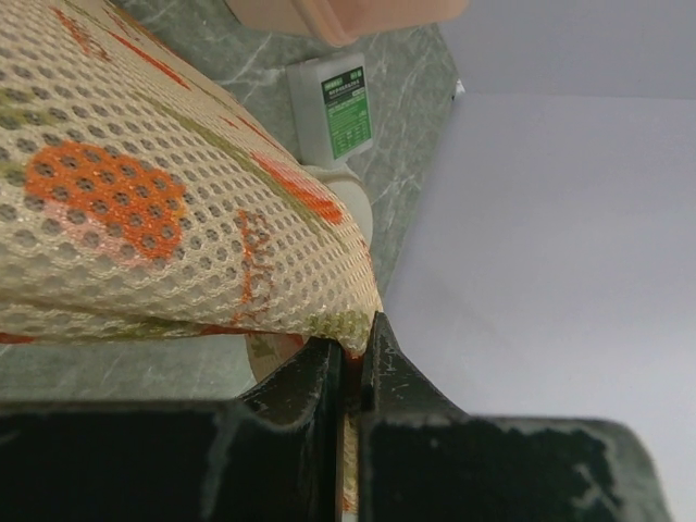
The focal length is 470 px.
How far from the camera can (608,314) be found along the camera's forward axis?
0.629 metres

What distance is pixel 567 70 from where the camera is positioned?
2.295ft

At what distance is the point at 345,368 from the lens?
0.095 meters

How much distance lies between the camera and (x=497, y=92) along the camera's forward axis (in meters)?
0.821

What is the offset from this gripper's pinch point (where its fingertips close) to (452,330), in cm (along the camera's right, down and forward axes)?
(16.2, 9.1, 58.4)

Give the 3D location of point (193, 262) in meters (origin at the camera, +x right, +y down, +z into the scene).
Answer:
(-0.026, 0.000, 0.082)

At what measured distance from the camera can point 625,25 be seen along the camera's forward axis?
58.3 cm

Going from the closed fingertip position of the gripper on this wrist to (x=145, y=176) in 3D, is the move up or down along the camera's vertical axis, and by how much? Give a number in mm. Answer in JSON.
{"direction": "up", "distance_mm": 33}

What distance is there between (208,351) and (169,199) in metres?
0.411

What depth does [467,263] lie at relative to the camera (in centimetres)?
75.6

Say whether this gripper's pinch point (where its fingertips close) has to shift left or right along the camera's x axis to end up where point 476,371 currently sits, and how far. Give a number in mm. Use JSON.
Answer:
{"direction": "right", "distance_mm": 191}

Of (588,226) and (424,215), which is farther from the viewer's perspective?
(424,215)

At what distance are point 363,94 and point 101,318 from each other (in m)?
0.485

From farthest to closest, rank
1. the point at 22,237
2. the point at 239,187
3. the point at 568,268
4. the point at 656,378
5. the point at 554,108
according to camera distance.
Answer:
the point at 554,108 → the point at 568,268 → the point at 656,378 → the point at 239,187 → the point at 22,237

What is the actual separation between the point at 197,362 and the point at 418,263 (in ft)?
1.444

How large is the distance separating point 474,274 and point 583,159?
24.8 cm

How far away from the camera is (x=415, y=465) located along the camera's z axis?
0.031m

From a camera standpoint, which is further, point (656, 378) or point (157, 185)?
point (656, 378)

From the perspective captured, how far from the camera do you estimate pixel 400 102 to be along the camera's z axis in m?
0.669

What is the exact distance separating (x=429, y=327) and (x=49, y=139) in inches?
28.05

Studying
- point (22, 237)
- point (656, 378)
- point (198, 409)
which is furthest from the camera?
point (656, 378)

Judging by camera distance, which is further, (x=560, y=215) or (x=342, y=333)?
(x=560, y=215)

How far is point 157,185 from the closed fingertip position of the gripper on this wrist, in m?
0.081

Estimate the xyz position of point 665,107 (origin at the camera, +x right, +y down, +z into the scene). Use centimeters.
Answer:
(48.0, -23.3, 67.4)

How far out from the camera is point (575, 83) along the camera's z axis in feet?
2.362

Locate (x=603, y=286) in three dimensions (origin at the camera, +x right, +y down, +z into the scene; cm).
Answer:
(36.4, 3.6, 64.3)

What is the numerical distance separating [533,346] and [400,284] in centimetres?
24.0
